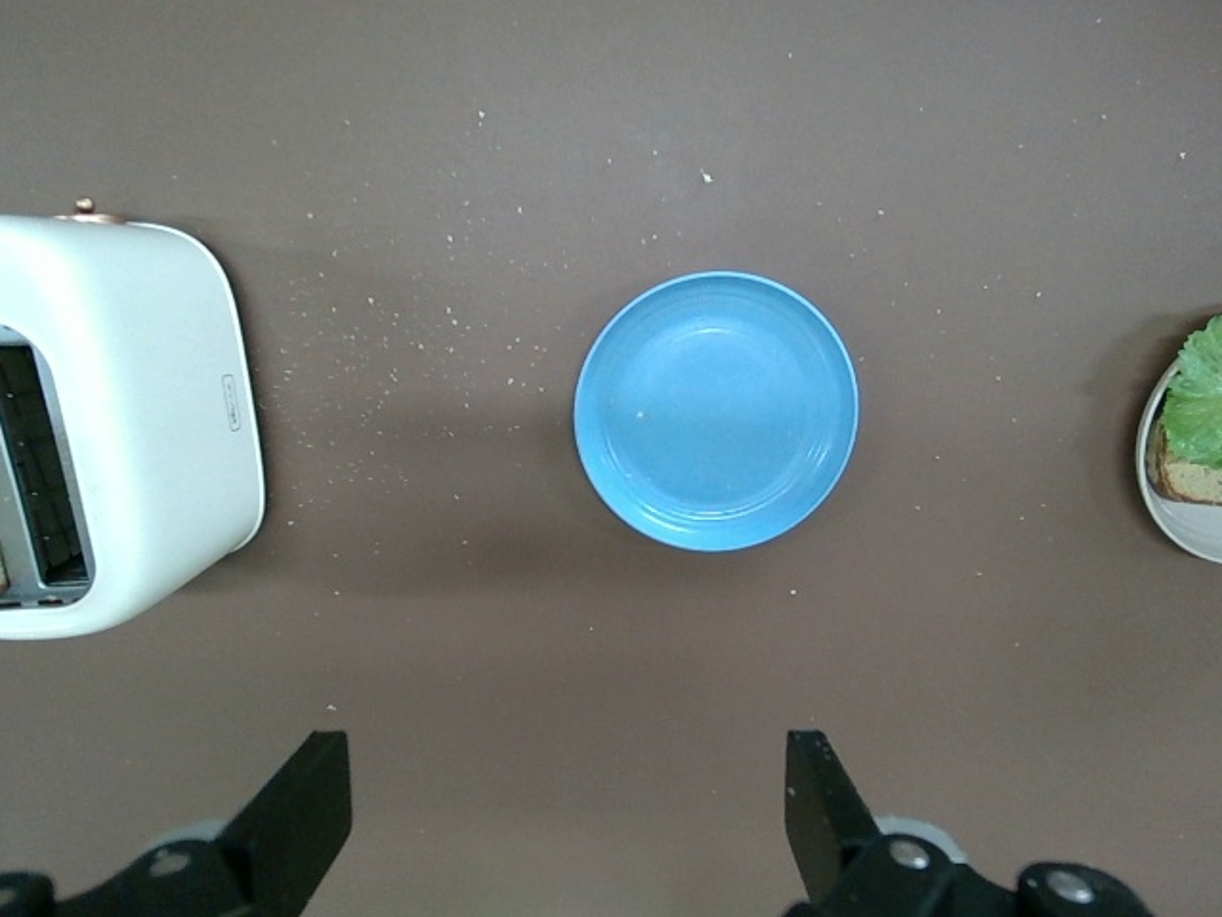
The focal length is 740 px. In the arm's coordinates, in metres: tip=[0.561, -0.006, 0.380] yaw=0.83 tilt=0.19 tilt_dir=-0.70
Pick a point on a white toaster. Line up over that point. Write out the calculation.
White toaster: pixel (128, 457)
Going straight down, the gripper lands at: (598, 408)
Error right in the image ≈ -0.244 m
Error up in the image ≈ 0.007 m (measured in the arm's xy plane; from this camera angle, the point appears below the landing spot)
Image right, in the arm's axes = (cos(yaw), sin(yaw)) = (cos(0.83), sin(0.83)) = (0.675, 0.738)
Image up, in the arm's axes = (-sin(yaw), cos(yaw)) = (-0.738, 0.675)
Move = error right × image right + error up × image up = -0.244 × (0.675, 0.738) + 0.007 × (-0.738, 0.675) = (-0.170, -0.175) m
Target = tip + move = (0.561, -0.006) + (-0.170, -0.175) = (0.391, -0.181) m
Distance to move = √((-0.170)² + (-0.175)²) = 0.244 m
Lined up to begin with (within 0.02 m)? 0.244 ≥ 0.02, so no
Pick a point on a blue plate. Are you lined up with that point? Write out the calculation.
Blue plate: pixel (715, 415)
Going straight down, the gripper lands at: (598, 408)
Error right in the image ≈ 0.084 m
Error up in the image ≈ -0.009 m
Image right, in the arm's axes = (cos(yaw), sin(yaw)) = (cos(0.83), sin(0.83)) = (0.675, 0.738)
Image up, in the arm's axes = (-sin(yaw), cos(yaw)) = (-0.738, 0.675)
Move = error right × image right + error up × image up = 0.084 × (0.675, 0.738) + (-0.009) × (-0.738, 0.675) = (0.063, 0.056) m
Target = tip + move = (0.561, -0.006) + (0.063, 0.056) = (0.624, 0.050) m
Distance to move = √(0.063² + 0.056²) = 0.084 m
Lined up (within 0.02 m)? 0.084 ≥ 0.02, so no
